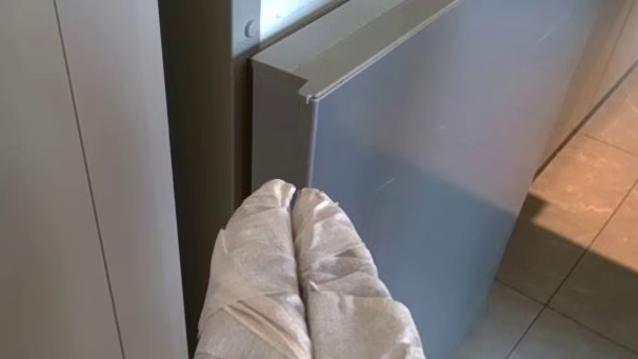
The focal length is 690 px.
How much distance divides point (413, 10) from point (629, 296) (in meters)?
1.081

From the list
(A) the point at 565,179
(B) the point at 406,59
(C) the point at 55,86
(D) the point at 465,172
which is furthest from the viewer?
(A) the point at 565,179

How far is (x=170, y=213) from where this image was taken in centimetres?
44.6

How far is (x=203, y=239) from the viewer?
1.637 ft

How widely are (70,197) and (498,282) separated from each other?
3.708 ft

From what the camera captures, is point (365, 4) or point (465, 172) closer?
point (365, 4)

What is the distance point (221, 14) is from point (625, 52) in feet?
4.902

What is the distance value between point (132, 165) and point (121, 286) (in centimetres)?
9.1

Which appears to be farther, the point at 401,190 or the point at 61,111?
the point at 401,190

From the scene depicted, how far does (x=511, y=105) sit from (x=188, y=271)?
0.408 m

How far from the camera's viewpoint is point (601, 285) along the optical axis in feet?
4.546

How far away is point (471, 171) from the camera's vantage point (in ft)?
2.445

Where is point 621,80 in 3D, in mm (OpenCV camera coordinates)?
(782, -252, 1949)

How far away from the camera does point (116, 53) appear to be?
0.346m

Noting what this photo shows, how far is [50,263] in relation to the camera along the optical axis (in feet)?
1.190

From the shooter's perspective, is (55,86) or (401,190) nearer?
(55,86)

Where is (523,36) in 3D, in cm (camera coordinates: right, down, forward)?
(18.7, -13.1, 68.7)

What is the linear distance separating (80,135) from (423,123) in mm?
292

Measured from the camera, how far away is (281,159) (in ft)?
1.392

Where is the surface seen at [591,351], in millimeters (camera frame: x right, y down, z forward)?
(478, 309, 1263)

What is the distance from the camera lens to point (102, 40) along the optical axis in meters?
0.333

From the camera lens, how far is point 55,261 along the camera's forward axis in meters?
0.367

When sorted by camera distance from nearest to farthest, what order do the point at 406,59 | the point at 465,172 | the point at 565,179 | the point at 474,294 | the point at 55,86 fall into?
the point at 55,86 → the point at 406,59 → the point at 465,172 → the point at 474,294 → the point at 565,179
